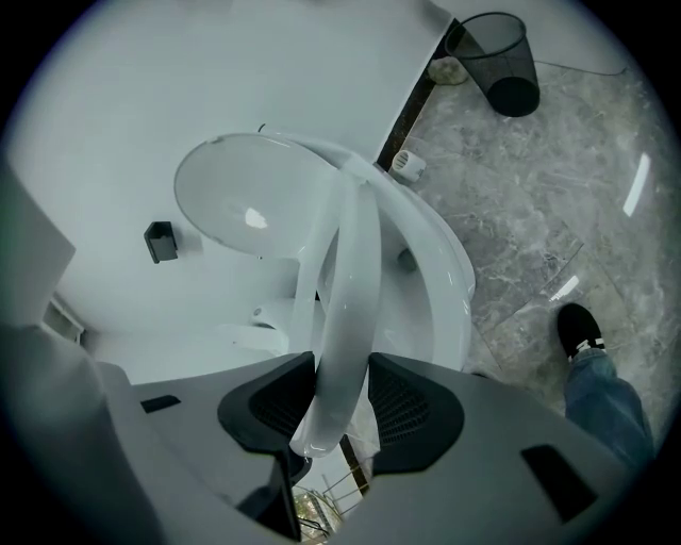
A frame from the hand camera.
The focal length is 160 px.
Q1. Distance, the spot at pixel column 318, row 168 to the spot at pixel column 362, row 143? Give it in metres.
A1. Just about 0.451 metres.

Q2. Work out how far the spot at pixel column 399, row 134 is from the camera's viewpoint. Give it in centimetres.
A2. About 61.6 centimetres from the camera.

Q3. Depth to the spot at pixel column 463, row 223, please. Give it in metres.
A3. The depth is 0.457 metres.

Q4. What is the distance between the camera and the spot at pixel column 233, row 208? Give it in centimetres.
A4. Looks like 38.5 centimetres.

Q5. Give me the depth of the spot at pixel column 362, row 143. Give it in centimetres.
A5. It's 60.5 centimetres away.

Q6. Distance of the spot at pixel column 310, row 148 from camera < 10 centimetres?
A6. no

